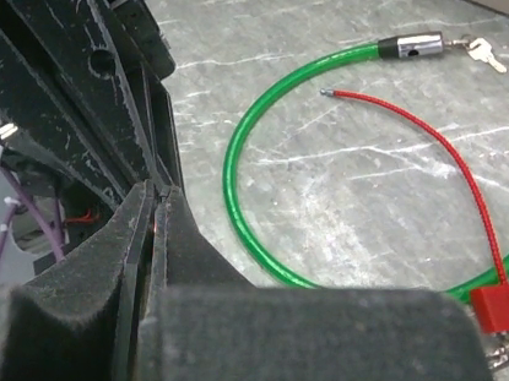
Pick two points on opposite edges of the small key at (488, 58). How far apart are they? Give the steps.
Physical span ~ 4.0 cm
Opposite edges: (471, 42), (502, 72)
Span in the image = sqrt((502 - 471)**2 + (72 - 42)**2) = 43 px
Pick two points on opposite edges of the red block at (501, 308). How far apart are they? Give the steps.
Physical span ~ 3.0 cm
Opposite edges: (499, 286), (504, 331)
Span in the image = sqrt((504 - 499)**2 + (331 - 286)**2) = 45 px
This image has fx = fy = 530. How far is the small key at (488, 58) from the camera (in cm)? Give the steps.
Distance = focal length * physical span / span in the image = 530 * 4.0 / 43 = 49.3 cm
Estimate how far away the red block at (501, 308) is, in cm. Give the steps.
Distance = focal length * physical span / span in the image = 530 * 3.0 / 45 = 35.3 cm
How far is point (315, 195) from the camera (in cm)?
48.7
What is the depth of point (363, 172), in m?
0.482
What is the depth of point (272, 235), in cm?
48.2
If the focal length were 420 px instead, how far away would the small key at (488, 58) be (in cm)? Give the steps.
Distance = focal length * physical span / span in the image = 420 * 4.0 / 43 = 39.1 cm
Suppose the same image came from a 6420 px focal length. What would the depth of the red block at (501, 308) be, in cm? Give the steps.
Distance = focal length * physical span / span in the image = 6420 * 3.0 / 45 = 428.0 cm
